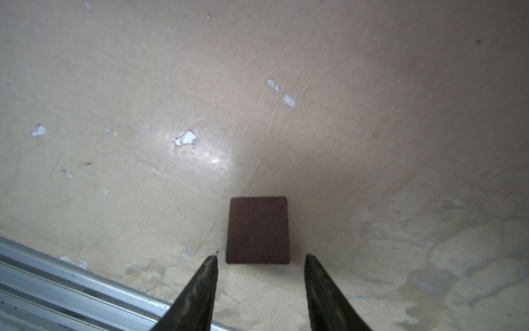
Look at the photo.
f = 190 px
- After an up-down flip of the picture, where would the silver rail near column 72, row 288 sit relative to the dark brown wooden cube near column 258, row 229: right or left? Return JSON.
- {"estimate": "left"}
- Suppose a calibration error shifted a marker from the dark brown wooden cube near column 258, row 229 to the silver rail near column 72, row 288. In which direction is the shift, right or left? Return JSON.
- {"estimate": "left"}
- If the items were listed from top to bottom as they appear in the image, would the silver rail near column 72, row 288 come before the dark brown wooden cube near column 258, row 229? Return JSON.
- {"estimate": "no"}
- For a loop over y counting down from height-1 in top-left-origin pixel coordinates, which is reached first, the dark brown wooden cube near column 258, row 229 or the silver rail near column 72, row 288? Return JSON.
- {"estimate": "the silver rail"}
- Is the sign of range_to(the silver rail near column 72, row 288) minus range_to(the dark brown wooden cube near column 258, row 229) negative or positive? Return JSON.
- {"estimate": "positive"}
